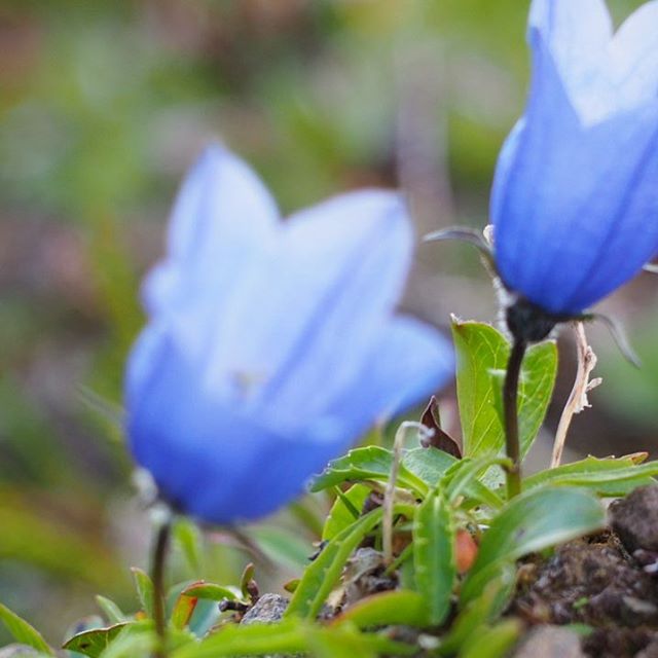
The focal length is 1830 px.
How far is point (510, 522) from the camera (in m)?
0.172
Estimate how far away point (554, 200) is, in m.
0.169
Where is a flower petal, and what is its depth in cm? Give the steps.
Pixel: (318, 302)
Edges: (254, 403), (392, 193)
Size in pixels = √((392 - 254)² + (403 - 193)²) = 251 px
True size ≈ 2.1 cm
Distance from the camera = focal length · true size / size in pixels = 1830 · 2.1 / 251 = 15.3 cm
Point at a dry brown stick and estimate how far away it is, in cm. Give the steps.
Pixel: (576, 391)
Edges: (554, 467), (582, 323)
Size in pixels = √((582 - 554)² + (467 - 323)²) = 147 px
True size ≈ 1.6 cm
Distance from the camera = focal length · true size / size in pixels = 1830 · 1.6 / 147 = 19.9 cm
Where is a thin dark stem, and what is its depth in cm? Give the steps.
Pixel: (513, 416)
Edges: (511, 497), (515, 338)
Size in pixels = √((515 - 511)² + (497 - 338)²) = 159 px
True size ≈ 1.5 cm
Distance from the camera = focal length · true size / size in pixels = 1830 · 1.5 / 159 = 17.3 cm
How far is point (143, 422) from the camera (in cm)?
15.3
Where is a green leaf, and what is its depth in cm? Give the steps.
Pixel: (533, 529)
Edges: (462, 588), (591, 494)
Size in pixels = √((591 - 462)² + (588 - 494)²) = 160 px
True size ≈ 1.5 cm
Distance from the camera = focal length · true size / size in pixels = 1830 · 1.5 / 160 = 17.2 cm
